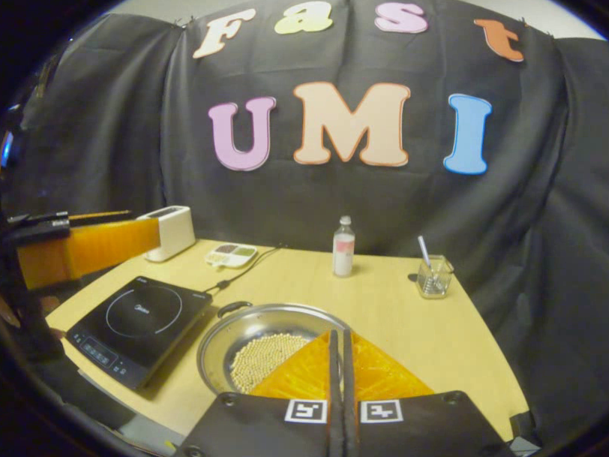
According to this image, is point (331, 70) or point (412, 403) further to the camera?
point (331, 70)

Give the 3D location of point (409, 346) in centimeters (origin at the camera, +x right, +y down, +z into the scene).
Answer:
(20.9, 27.8, 40.6)

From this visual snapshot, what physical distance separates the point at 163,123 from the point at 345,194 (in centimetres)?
87.8

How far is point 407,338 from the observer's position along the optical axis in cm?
43.1

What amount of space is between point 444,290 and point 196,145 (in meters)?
1.036

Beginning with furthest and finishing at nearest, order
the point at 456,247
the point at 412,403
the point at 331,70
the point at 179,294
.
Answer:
the point at 456,247, the point at 331,70, the point at 179,294, the point at 412,403

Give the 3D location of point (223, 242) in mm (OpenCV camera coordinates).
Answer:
(-313, 60, 891)

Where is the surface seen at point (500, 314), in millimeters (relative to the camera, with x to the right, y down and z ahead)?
(880, 449, 759)

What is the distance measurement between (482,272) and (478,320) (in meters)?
0.423

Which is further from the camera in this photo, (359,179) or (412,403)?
(359,179)

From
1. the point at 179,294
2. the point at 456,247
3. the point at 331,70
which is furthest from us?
the point at 456,247

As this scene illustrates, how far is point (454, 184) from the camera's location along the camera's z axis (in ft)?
2.248

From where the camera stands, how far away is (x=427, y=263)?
22.84 inches

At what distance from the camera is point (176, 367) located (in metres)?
0.330

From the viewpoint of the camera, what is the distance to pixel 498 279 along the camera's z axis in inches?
29.31

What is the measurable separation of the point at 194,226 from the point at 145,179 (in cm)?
33.0

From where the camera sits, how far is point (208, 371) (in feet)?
0.986

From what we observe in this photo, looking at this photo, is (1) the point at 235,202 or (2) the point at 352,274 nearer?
(2) the point at 352,274

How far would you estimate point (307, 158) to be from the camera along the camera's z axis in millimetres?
776

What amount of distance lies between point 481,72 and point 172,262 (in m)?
1.332

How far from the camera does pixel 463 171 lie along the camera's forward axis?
662 mm

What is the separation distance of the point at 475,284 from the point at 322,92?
101.8 cm

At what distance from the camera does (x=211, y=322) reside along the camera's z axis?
0.479 meters
